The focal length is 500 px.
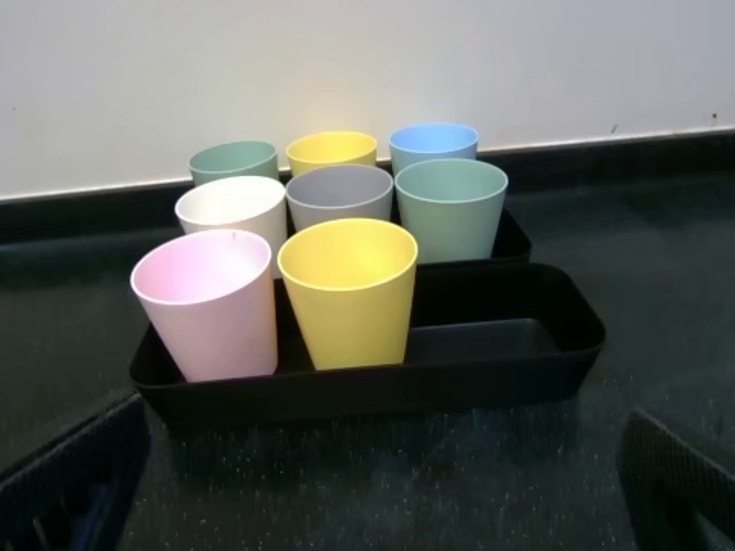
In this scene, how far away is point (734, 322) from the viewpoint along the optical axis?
329 millimetres

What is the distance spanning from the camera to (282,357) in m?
0.32

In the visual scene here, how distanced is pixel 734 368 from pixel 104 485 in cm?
33.8

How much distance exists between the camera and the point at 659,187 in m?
0.50

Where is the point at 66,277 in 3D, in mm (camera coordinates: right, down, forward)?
(-265, 2, 429)

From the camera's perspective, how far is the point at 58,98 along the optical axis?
0.43 metres

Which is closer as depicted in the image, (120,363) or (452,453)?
(452,453)

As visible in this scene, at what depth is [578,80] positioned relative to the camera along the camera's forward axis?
46.2 cm

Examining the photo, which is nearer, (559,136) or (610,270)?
(610,270)

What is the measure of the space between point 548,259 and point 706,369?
138 millimetres

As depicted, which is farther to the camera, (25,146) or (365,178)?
(25,146)

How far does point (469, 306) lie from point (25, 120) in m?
0.42

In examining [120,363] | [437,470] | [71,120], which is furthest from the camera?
[71,120]

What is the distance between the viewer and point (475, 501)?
23.7 cm

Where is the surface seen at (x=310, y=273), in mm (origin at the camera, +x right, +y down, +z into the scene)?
(-35, -1, 303)

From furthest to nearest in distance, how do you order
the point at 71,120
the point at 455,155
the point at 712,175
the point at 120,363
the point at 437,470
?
the point at 712,175, the point at 71,120, the point at 455,155, the point at 120,363, the point at 437,470

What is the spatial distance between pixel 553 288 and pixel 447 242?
7.4 centimetres

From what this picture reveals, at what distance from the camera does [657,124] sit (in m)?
0.49

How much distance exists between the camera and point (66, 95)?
16.96 inches

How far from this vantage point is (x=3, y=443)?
282 mm

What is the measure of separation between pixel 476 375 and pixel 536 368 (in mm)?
32

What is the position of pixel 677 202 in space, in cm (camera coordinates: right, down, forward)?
(29.2, -6.8, 47.0)

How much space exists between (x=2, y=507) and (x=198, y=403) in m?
0.22
